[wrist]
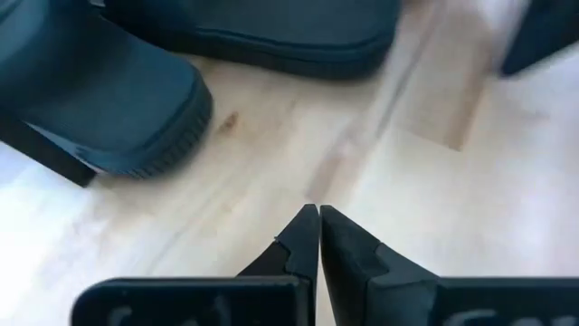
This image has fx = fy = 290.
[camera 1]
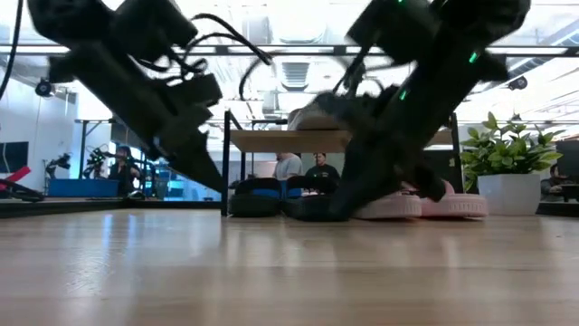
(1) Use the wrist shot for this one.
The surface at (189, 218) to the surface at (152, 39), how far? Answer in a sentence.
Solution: The direct distance between the surface at (189, 218) and the surface at (152, 39) works out to 0.142 m.
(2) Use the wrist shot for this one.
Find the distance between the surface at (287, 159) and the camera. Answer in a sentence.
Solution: In camera coordinates, the surface at (287, 159) has a depth of 0.205 m.
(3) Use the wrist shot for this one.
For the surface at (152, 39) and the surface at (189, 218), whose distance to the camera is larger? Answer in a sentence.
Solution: Between the surface at (152, 39) and the surface at (189, 218), the one lying at greater depth is the surface at (152, 39).
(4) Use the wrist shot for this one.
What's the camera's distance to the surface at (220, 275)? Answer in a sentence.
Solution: The surface at (220, 275) appears at a camera distance of 0.168 m.
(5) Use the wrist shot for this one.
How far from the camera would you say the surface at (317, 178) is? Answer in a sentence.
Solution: The surface at (317, 178) sits 0.198 m from the camera.
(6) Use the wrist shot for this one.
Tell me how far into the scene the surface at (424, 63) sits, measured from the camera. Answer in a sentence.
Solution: Seen from the camera, the surface at (424, 63) lies at a depth of 0.227 m.
